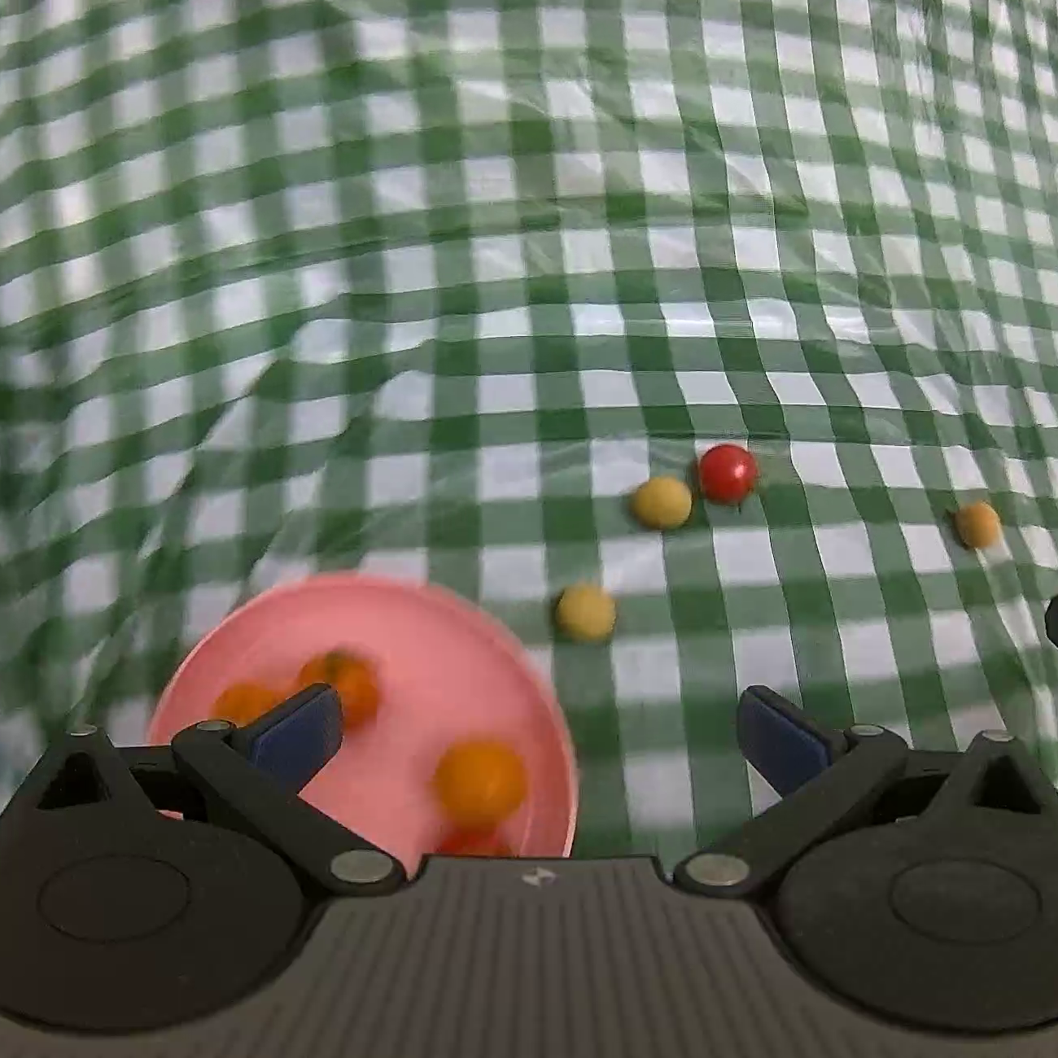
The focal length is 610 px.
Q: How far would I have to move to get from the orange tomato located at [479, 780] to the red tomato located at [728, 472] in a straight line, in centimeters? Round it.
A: They're about 20 cm apart.
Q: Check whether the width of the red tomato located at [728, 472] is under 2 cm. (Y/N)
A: N
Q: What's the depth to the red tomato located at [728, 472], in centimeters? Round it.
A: Around 31 cm.
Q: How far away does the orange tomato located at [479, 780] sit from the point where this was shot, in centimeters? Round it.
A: It's roughly 22 cm from the lens.
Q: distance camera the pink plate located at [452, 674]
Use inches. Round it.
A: Looks like 11 in.
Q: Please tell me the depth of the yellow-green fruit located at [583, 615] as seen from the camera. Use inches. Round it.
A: Close to 11 in.
